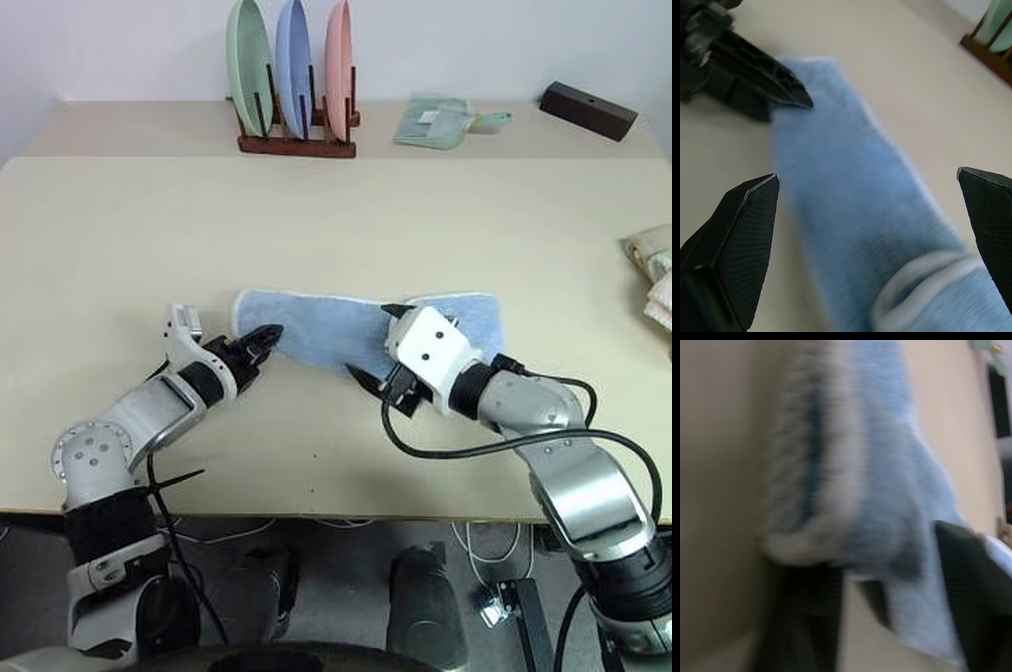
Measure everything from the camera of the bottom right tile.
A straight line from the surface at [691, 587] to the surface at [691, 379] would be 4.9 cm long.
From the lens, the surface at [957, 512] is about 16.9 cm away.
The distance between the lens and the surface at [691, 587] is 6.6 cm.
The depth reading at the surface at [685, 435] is 6.6 cm.
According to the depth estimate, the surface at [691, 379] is 6.7 cm from the camera.
